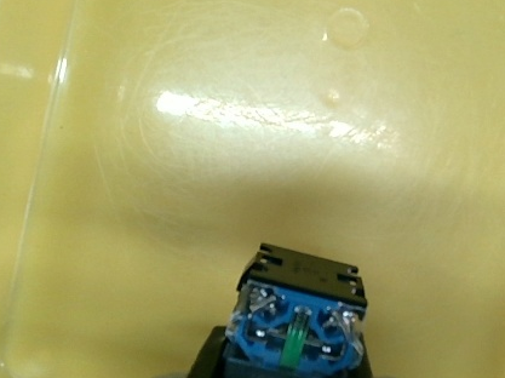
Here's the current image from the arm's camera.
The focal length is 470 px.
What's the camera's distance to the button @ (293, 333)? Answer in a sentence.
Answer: The button @ (293, 333) has a depth from the camera of 13.1 cm.
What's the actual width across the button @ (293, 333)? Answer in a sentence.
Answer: The real-world width of the button @ (293, 333) is close to 3.6 cm.
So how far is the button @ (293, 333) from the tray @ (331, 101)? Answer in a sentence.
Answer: Measured point to point, the button @ (293, 333) and the tray @ (331, 101) are 9.8 cm apart.
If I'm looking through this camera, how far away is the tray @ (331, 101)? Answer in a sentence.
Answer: From the lens, the tray @ (331, 101) is about 19.1 cm away.
